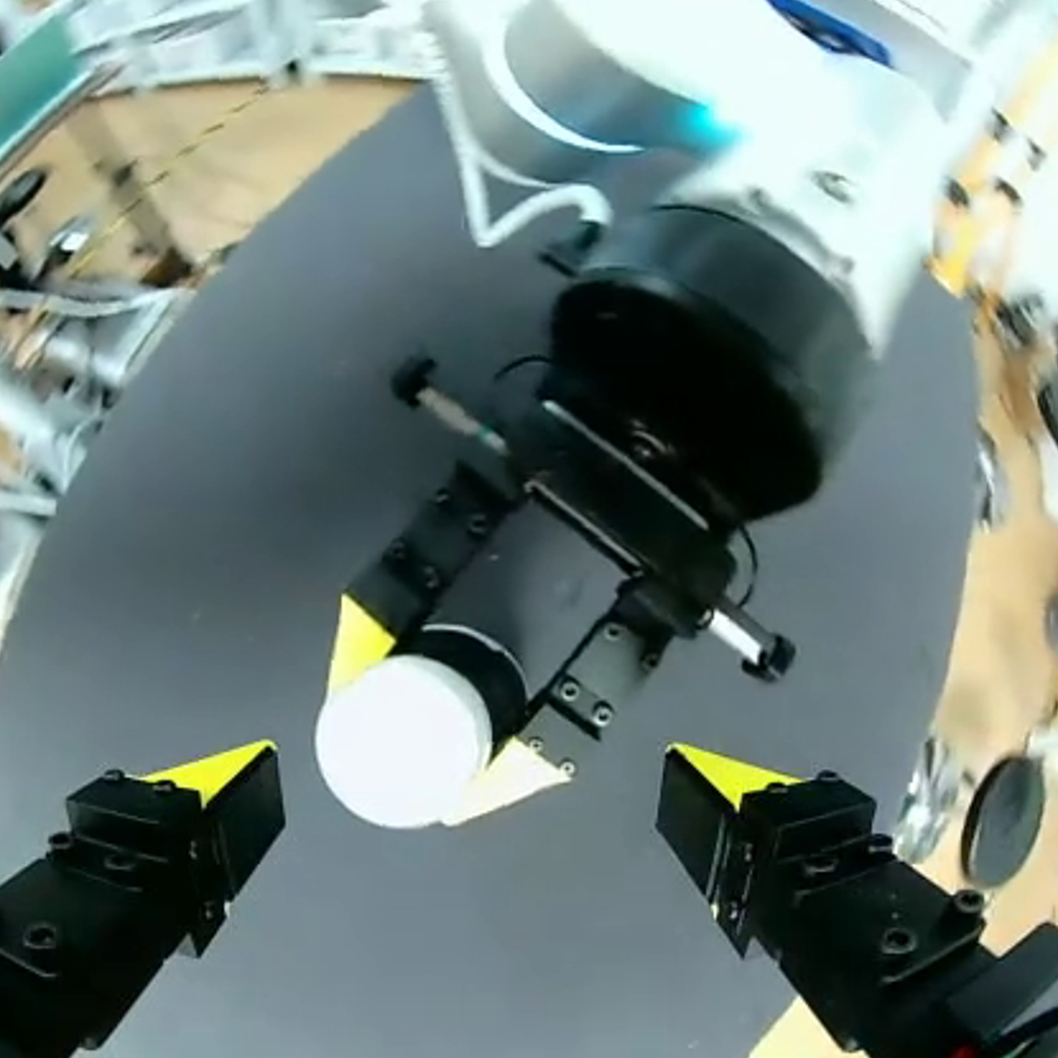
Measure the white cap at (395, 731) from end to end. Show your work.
Real size ≈ 3.6 cm
Edge pixels: (347, 683), (460, 797)
Apparent size = √((460 − 347)² + (797 − 683)²) = 161 px
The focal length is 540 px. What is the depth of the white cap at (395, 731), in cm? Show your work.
Depth = focal length × real size / apparent size = 540 × 3.6 / 161 = 12.1 cm
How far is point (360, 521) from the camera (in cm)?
33.5
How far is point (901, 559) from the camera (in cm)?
31.0
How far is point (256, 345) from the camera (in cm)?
37.1
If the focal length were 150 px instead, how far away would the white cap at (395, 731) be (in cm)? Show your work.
Depth = focal length × real size / apparent size = 150 × 3.6 / 161 = 3.4 cm
